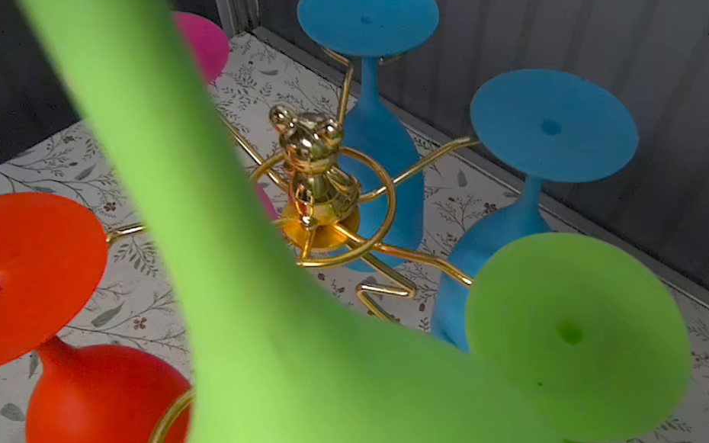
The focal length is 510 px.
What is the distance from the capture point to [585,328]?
16.5 cm

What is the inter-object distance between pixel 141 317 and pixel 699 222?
0.595 meters

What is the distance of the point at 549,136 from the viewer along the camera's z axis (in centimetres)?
23.1

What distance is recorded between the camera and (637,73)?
49.7 cm

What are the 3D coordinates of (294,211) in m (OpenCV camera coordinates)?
(-0.024, -0.003, 0.225)

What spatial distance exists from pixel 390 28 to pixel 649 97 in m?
0.347

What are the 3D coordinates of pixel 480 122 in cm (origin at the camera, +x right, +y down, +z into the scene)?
(5.7, -4.1, 23.1)

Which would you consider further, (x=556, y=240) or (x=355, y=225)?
(x=355, y=225)

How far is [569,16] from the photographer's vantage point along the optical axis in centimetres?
52.2

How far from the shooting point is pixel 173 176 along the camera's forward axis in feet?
0.144

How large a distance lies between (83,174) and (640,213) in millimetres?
664

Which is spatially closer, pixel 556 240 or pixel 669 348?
pixel 669 348

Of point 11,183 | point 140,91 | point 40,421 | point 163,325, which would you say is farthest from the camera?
point 11,183

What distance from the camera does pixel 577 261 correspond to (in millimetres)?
180

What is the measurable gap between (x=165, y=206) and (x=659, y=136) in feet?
1.895

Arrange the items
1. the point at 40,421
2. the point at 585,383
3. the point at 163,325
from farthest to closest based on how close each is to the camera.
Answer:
the point at 163,325 > the point at 40,421 > the point at 585,383

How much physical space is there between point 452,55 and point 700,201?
33.1 centimetres

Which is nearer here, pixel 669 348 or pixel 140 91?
pixel 140 91

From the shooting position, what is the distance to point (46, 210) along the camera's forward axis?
211 mm

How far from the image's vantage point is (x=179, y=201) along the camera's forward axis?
45 mm

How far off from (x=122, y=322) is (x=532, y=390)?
48.1 cm

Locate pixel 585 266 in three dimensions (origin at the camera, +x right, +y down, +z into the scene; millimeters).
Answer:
(85, 15, 178)

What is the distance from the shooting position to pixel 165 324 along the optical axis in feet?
1.749
